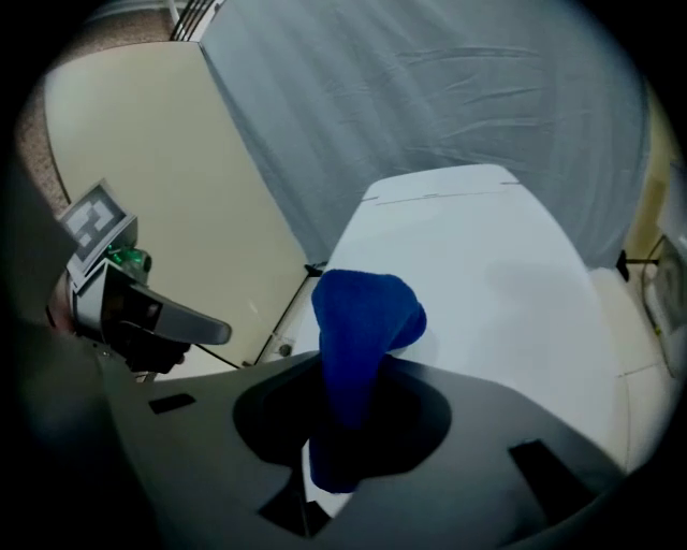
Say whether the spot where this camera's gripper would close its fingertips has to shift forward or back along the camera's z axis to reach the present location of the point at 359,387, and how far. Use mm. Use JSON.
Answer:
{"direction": "back", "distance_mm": 37}

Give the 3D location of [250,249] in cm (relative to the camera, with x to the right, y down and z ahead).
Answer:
(-49.5, -11.7, 78.1)

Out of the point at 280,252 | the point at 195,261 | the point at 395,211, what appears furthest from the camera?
the point at 280,252

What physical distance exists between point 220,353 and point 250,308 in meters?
0.27

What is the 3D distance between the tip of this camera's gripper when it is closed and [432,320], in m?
0.11

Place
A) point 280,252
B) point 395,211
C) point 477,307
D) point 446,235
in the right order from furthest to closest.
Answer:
point 280,252, point 395,211, point 446,235, point 477,307

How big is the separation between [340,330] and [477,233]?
250mm

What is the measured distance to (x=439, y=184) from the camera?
1.099 ft

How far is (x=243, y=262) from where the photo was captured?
0.74 m

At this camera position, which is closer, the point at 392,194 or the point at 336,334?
the point at 336,334

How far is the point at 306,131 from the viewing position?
1.788ft

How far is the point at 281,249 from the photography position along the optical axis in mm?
956

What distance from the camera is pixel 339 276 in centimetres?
10.1

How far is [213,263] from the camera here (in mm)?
612

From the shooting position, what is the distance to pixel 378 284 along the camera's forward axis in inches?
3.88

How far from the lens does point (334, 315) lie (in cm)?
8.7

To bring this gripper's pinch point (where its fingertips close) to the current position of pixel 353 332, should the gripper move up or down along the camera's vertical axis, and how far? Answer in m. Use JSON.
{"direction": "up", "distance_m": 0.022}

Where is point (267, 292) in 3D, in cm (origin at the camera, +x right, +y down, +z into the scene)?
(-43.1, 11.7, 85.7)

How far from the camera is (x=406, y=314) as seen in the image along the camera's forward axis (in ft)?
0.31

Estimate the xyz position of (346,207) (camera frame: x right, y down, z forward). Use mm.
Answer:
(8, -310, 752)

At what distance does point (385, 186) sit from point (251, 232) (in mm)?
709

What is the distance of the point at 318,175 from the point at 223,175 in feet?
1.59

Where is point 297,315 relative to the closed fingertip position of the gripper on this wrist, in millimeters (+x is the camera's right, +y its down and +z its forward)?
(-272, 206, 824)

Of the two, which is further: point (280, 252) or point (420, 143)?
point (280, 252)

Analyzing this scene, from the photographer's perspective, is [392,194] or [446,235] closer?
[446,235]

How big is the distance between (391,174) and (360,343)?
64.8 centimetres

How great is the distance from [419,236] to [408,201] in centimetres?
13.6
